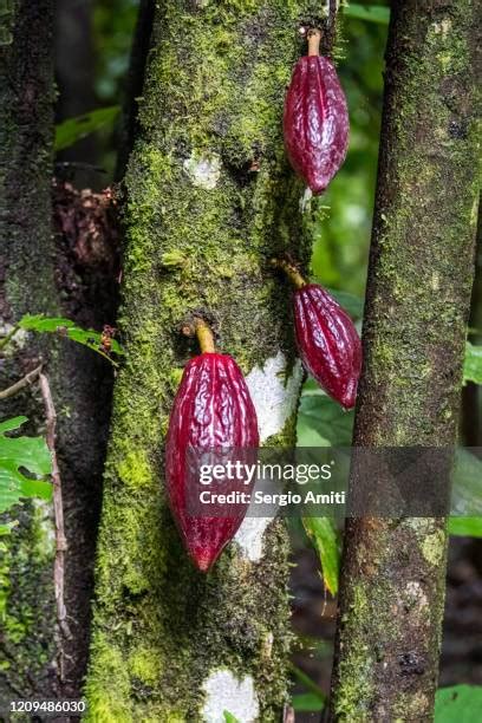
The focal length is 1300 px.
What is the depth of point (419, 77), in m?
1.14
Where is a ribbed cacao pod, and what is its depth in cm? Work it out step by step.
Pixel: (208, 430)
Edge pixels: (199, 567), (215, 355)
Size in pixels = √((215 − 199)² + (567 − 355)²) = 213 px
True size ≈ 17.2 cm
Depth = focal length × true size / size in pixels = 1300 × 17.2 / 213 = 105.0 cm
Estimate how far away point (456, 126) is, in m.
1.13
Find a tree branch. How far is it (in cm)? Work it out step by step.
Pixel: (56, 508)
Edge pixels: (41, 373), (65, 636)
Size in pixels = √((65 − 41)² + (636 − 373)²) = 264 px
True size ≈ 22.8 cm
Depth = focal length × true size / size in pixels = 1300 × 22.8 / 264 = 112.3 cm
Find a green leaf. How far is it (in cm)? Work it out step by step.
Pixel: (67, 331)
Edge pixels: (21, 318), (123, 350)
Size in pixels = √((123 − 21)² + (350 − 318)²) = 107 px
True size ≈ 9.0 cm
Depth = focal length × true size / size in pixels = 1300 × 9.0 / 107 = 109.3 cm
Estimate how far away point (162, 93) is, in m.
1.15
